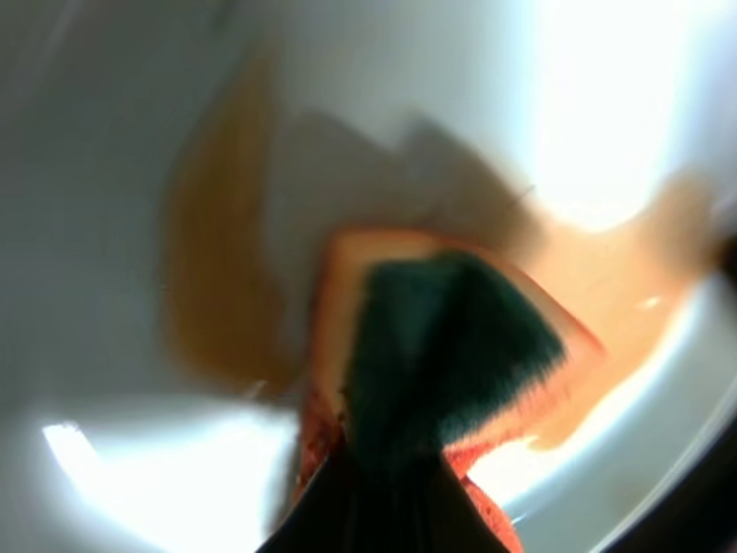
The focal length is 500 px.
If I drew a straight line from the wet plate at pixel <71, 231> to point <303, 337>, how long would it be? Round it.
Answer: 0.04 m
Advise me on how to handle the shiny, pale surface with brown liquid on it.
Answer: Keep it level and grip it by a dry part of the rim, so the liquid doesn't spill and it doesn't slip.
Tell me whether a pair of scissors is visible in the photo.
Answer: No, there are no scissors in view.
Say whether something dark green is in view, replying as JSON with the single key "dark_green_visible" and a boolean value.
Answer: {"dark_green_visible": true}
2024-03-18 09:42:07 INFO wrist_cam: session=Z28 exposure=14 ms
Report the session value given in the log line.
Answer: The session value is Z28.
